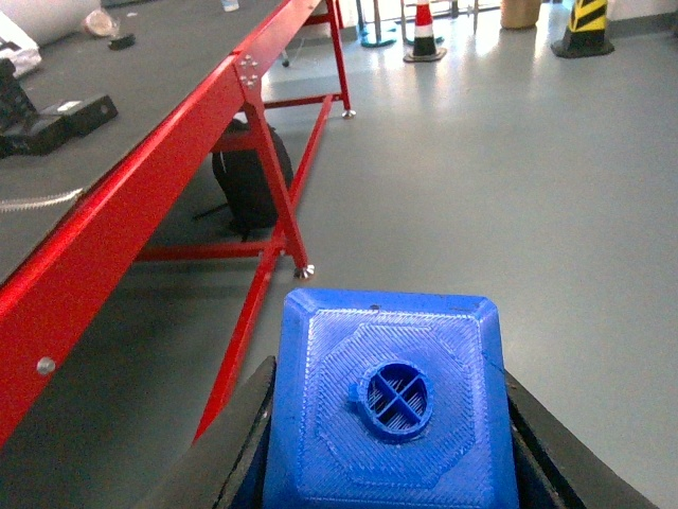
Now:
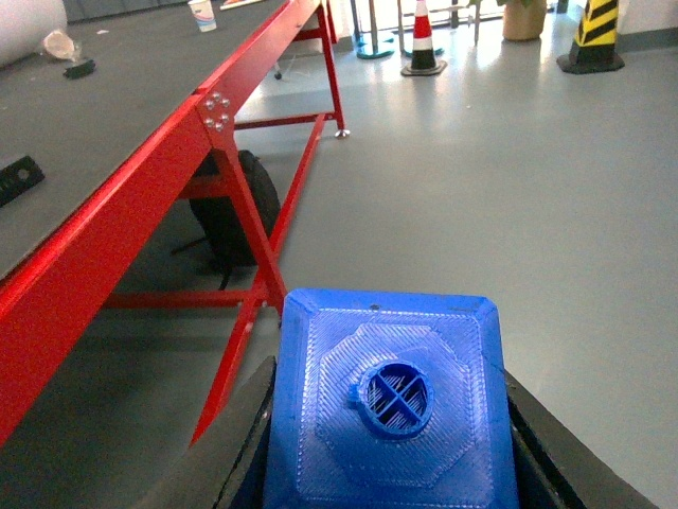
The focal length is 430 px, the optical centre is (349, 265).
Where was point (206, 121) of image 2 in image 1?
[241, 78]
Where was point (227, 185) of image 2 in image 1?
[255, 137]
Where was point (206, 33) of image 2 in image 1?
[230, 12]
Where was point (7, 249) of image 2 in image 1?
[108, 153]
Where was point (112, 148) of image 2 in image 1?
[170, 93]
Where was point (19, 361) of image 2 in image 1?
[124, 228]
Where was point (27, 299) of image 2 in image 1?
[128, 184]
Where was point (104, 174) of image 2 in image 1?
[168, 109]
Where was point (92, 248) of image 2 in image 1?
[165, 160]
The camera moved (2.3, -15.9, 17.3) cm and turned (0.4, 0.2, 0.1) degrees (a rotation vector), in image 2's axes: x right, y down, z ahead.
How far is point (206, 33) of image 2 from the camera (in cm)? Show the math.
Same point in image 1: (230, 12)
Lens distortion: small
With the camera's turn undone = (230, 12) rotated by (-0.4, -0.2, -0.1) degrees = (228, 16)
Parallax in x = 228 - 206 = 22 px
Pixels from centre = 228 - 349 = -121 px
Depth = (focal length · move right - pixels from centre · move ahead) / parallax = (430 · 2.3 - (-121) · 17.3) / 22 = (989 - (-2093.3)) / 22 = 3082.3 / 22 = 140.1 cm
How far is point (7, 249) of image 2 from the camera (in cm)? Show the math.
Same point in image 1: (108, 153)
Lens distortion: small
With the camera's turn undone = (108, 153) rotated by (-0.4, -0.2, -0.1) degrees = (106, 156)
Parallax in x = 106 - 7 = 99 px
Pixels from centre = 106 - 349 = -243 px
Depth = (focal length · move right - pixels from centre · move ahead) / parallax = (430 · 2.3 - (-243) · 17.3) / 99 = (989 - (-4203.9)) / 99 = 5192.9 / 99 = 52.5 cm
